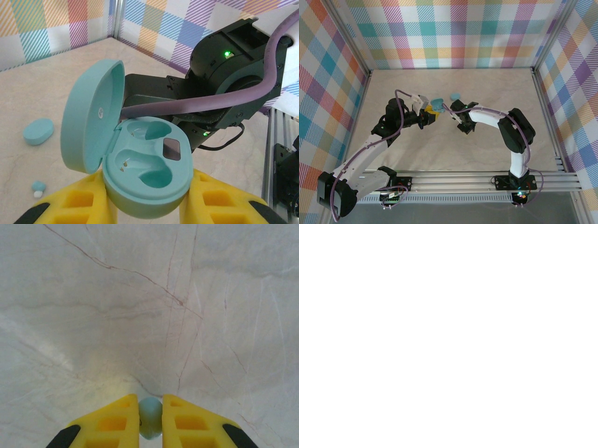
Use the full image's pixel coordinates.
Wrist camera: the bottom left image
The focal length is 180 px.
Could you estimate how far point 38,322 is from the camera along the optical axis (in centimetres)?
7.9

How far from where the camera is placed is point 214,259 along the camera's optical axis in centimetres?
8.3

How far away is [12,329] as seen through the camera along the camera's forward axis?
7.8 cm

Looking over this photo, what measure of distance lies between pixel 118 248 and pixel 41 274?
33mm

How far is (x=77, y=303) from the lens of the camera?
3.12 inches

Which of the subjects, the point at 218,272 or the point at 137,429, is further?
the point at 218,272

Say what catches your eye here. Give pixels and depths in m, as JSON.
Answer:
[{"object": "counter", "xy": [140, 294], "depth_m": 0.083}]

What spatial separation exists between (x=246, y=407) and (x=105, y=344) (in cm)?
10.2

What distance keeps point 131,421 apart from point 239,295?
0.077 metres

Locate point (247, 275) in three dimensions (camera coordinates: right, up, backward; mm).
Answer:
(49, 30, -89)

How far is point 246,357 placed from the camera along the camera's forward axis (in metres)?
0.106

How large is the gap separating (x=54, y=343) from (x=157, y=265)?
5.8 cm

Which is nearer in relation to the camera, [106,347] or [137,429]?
[137,429]

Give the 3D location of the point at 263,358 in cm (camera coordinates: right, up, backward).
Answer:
(6.9, -1.3, -10.9)

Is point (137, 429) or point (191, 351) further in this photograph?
point (191, 351)

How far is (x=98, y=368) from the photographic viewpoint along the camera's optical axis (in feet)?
0.301

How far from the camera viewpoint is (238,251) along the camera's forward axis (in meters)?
0.084

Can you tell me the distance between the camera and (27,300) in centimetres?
7.5
